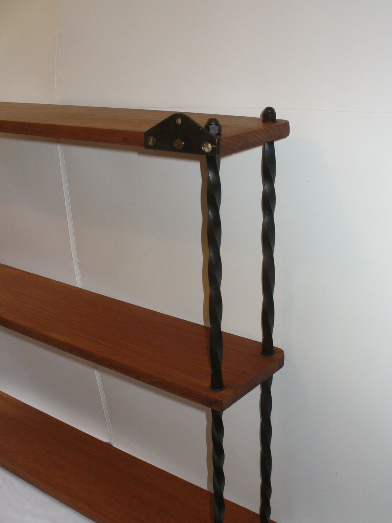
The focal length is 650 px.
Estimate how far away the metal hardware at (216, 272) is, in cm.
79.5
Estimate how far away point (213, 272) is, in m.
0.79
